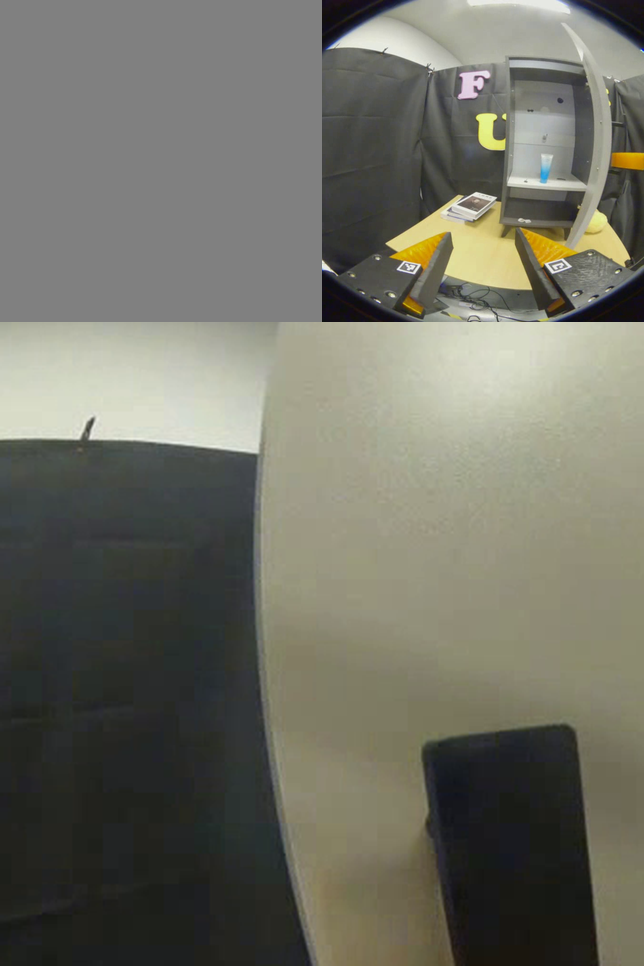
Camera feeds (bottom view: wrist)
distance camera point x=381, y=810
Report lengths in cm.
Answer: 11.9 centimetres
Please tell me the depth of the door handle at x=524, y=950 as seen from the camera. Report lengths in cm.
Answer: 9.0 centimetres
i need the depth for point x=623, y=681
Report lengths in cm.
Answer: 13.7 centimetres
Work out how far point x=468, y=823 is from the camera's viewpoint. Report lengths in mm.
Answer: 98 millimetres
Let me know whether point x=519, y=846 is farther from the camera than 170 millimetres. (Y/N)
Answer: N
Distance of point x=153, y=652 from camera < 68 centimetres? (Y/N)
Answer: N
